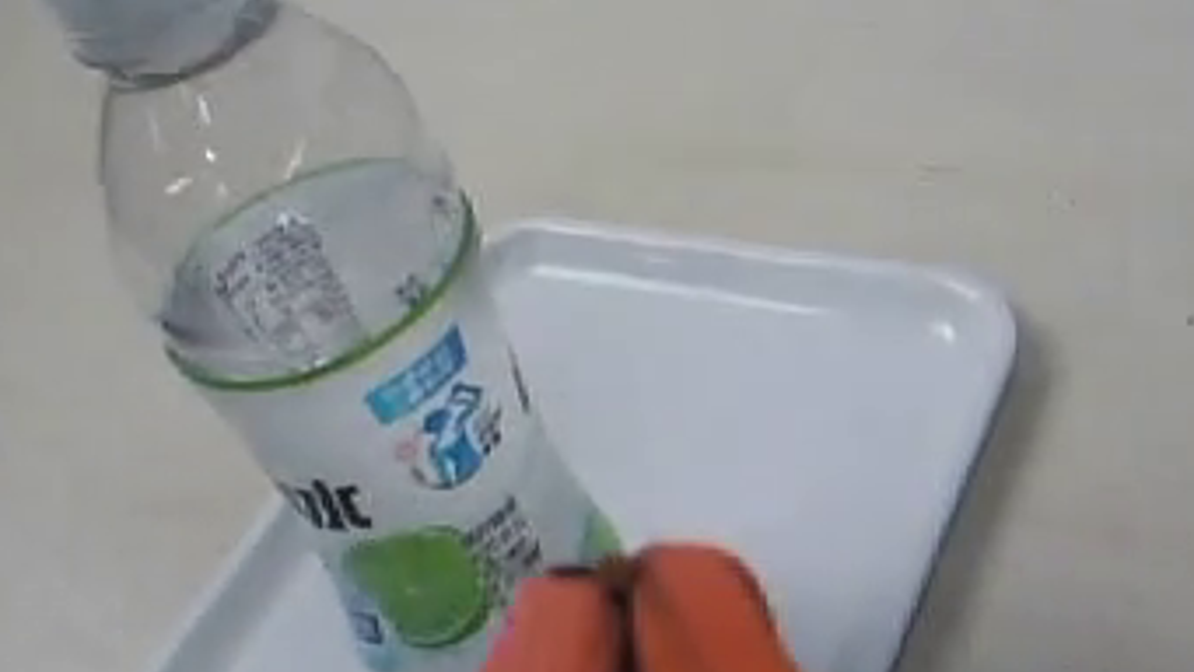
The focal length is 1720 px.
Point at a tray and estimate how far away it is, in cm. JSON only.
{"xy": [779, 404], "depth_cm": 50.4}
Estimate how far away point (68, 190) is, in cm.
70.0
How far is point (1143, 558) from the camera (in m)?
0.433
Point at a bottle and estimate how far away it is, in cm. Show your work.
Pixel: (295, 229)
Endpoints: (177, 363), (465, 196)
Apparent size = sqrt((465 - 177)^2 + (363 - 196)^2) = 333 px
True size: about 6.8 cm
Depth = focal length * true size / apparent size = 1720 * 6.8 / 333 = 35.1 cm
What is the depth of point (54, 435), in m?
0.585
